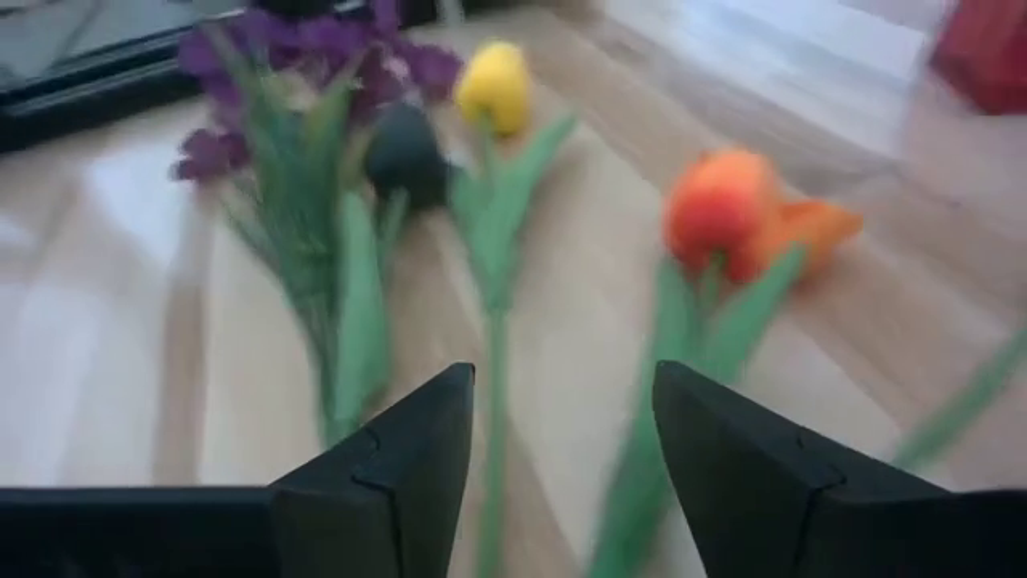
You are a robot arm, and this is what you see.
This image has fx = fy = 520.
1. Confirm or deny: the yellow tulip seen at (493,85) is wider than 2cm.
yep
2. Can you tell me which is farther away, the orange tulip seen at (729,217) or the green stem seen at (490,532)? Answer in a sentence.
The more distant is the orange tulip.
3. How much distance separates the camera from the yellow tulip seen at (493,85)? Tell me briefly.
Maybe 22.8cm.
4. Checking: how far is the orange tulip seen at (729,217) from the green stem seen at (490,532)? Answer in a sentence.
It's about 10.7cm.
